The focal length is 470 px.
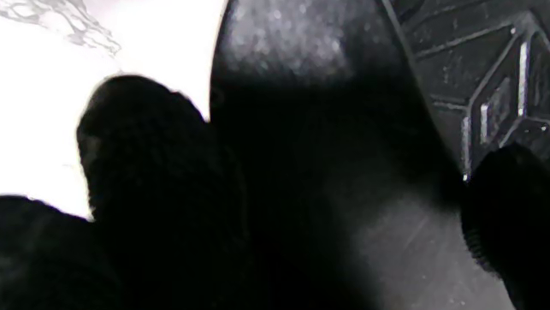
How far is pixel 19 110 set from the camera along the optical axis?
0.243m

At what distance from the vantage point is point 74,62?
9.63 inches

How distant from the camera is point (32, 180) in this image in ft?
0.864

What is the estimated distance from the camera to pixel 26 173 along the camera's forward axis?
259 millimetres

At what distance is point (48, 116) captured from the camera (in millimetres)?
252

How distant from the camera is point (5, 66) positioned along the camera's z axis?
0.230m

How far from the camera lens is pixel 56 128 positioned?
0.257m

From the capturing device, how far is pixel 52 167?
0.266 metres
